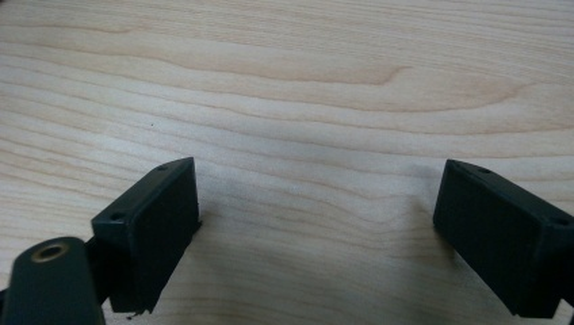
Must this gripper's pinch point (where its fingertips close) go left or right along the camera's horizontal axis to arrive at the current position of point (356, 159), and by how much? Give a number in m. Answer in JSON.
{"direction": "right", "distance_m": 0.018}

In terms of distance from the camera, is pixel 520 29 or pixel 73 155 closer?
pixel 73 155

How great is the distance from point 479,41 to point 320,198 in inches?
4.46

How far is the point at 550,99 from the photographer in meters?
0.12

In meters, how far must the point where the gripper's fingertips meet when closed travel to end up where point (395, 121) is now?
0.04

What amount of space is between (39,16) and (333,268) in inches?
7.41

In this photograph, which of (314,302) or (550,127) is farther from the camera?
(550,127)

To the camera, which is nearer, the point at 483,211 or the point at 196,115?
the point at 483,211

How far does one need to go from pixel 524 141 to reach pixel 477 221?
0.07 metres

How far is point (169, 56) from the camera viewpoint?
137 mm

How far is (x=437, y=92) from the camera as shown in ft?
0.41

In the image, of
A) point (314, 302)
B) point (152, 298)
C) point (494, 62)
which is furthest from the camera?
point (494, 62)

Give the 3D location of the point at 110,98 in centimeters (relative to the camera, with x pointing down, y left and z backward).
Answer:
(-2.8, 7.6, -12.6)

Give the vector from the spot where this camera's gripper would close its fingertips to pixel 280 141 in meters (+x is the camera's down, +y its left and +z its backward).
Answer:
(-0.015, 0.011, -0.002)

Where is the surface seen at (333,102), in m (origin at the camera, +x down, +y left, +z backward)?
(-0.025, -0.020, -0.124)

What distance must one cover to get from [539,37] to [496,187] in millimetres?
121

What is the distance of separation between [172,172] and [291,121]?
0.189ft

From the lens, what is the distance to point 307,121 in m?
0.12

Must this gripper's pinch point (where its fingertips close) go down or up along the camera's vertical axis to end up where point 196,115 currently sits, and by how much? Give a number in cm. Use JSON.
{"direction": "up", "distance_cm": 2.6}

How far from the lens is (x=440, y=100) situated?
123 millimetres

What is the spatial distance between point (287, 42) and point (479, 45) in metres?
0.09

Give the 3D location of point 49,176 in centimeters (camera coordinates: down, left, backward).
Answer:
(0.5, 8.8, -10.9)

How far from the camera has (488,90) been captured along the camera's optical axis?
0.413 feet

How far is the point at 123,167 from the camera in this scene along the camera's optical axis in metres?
0.11

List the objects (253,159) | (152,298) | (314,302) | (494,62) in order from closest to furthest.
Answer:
1. (152,298)
2. (314,302)
3. (253,159)
4. (494,62)

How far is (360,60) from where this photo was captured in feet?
0.44

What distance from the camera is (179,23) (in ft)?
0.48
